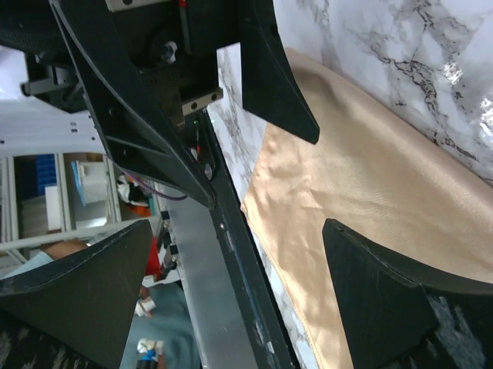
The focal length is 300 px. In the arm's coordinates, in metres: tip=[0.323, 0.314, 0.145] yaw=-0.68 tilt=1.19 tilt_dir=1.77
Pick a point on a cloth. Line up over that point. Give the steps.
Cloth: at (373, 176)
Where the gripper would land: (404, 193)
Offset right in the image ≈ -0.027 m
Offset up in the image ≈ 0.008 m
Image right, in the arm's axes = (cos(yaw), sin(yaw)) = (cos(-0.68), sin(-0.68)) = (0.778, -0.629)
Image up, in the arm's axes = (-sin(yaw), cos(yaw)) = (0.629, 0.778)
Move = offset right × image right + offset up × image up = -0.027 × (0.778, -0.629) + 0.008 × (0.629, 0.778) = (-0.016, 0.023) m
Target = tip + move = (0.323, 0.314) + (-0.016, 0.023) = (0.307, 0.337) m
Distance to move = √((-0.016)² + 0.023²) = 0.028 m
Lined up already (within 0.02 m)? 0.028 ≥ 0.02, so no
